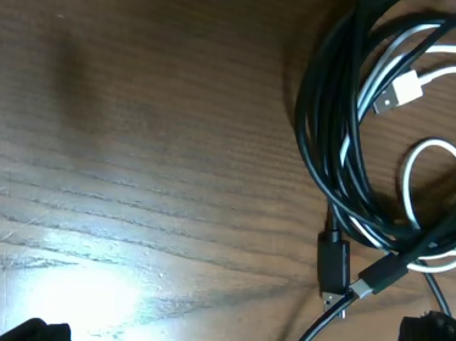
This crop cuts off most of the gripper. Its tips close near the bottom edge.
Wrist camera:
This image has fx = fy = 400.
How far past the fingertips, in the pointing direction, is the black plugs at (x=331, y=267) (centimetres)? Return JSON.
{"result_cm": 9.4}
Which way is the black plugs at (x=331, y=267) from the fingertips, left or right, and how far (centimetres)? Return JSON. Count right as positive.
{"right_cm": 5.0}
